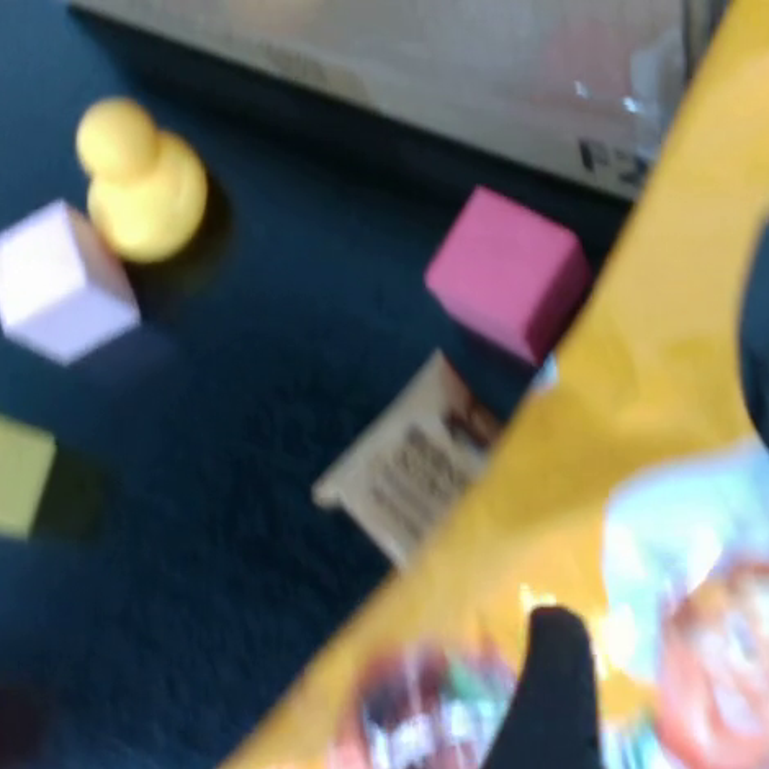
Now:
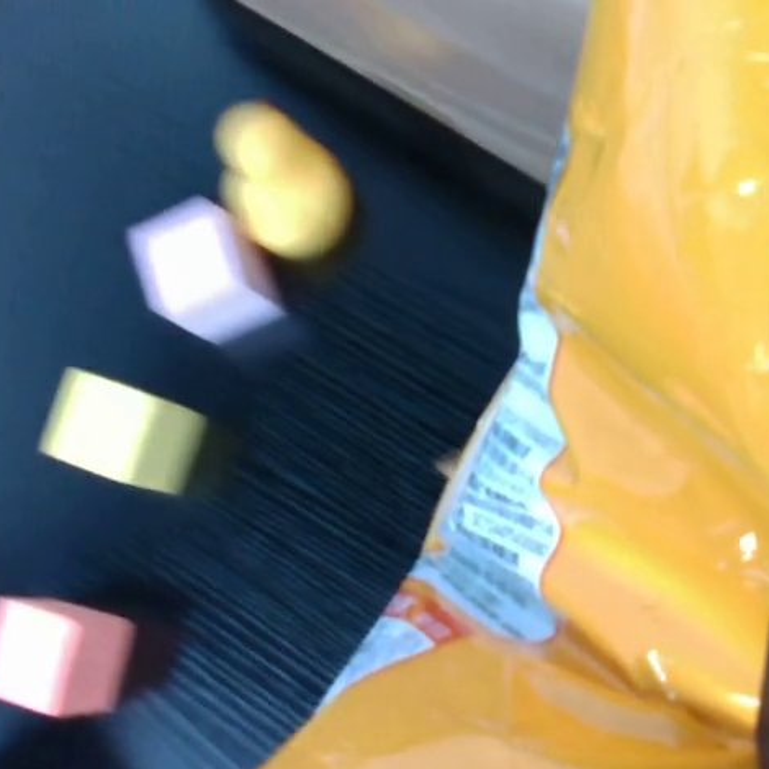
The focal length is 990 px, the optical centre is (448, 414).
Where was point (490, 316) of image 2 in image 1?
[366, 304]
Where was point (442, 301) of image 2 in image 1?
[314, 293]
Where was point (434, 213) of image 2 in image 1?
[300, 200]
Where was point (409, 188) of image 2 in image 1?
[272, 177]
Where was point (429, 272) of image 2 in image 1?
[298, 263]
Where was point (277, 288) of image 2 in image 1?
[134, 295]
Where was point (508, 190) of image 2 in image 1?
[377, 170]
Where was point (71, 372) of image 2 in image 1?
out of view
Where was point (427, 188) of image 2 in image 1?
[292, 175]
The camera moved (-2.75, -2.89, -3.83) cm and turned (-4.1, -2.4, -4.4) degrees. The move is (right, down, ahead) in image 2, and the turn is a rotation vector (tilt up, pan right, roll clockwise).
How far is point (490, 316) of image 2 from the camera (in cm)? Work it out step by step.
Same point in image 1: (366, 304)
Lens distortion: small
With the camera's turn undone = (366, 304) rotated by (4.1, 2.4, 4.4) degrees = (418, 228)
Parallax in y = 228 − 316 = -88 px
Pixels from centre = 228 − 414 = -186 px
Depth = (focal length × move down − pixels from centre × move ahead) ÷ parallax = (990 × (-2.89) − (-186) × (-3.83)) ÷ (-88) = (-2861.1 − 712.38) ÷ (-88) = -3573.48 ÷ (-88) = 40.6 cm
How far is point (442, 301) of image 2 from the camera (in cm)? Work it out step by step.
Same point in image 1: (314, 293)
Lens distortion: small
With the camera's turn undone = (314, 293) rotated by (4.1, 2.4, 4.4) degrees = (367, 213)
Parallax in y = 213 − 301 = -88 px
Pixels from centre = 213 − 414 = -201 px
Depth = (focal length × move down − pixels from centre × move ahead) ÷ parallax = (990 × (-2.89) − (-201) × (-3.83)) ÷ (-88) = (-2861.1 − 769.83) ÷ (-88) = -3630.93 ÷ (-88) = 41.3 cm
